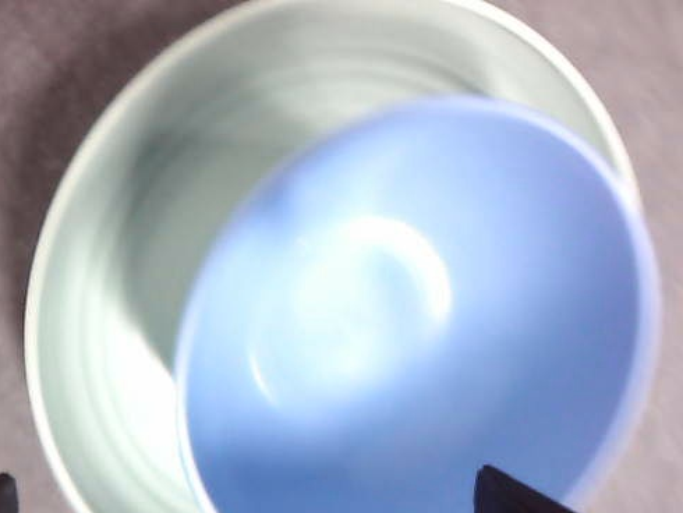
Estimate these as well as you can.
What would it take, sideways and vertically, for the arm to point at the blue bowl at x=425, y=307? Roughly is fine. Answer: Jog 2 in to the right and 0 in up.
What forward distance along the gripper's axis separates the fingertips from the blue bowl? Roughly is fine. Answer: I'd say 4 in.
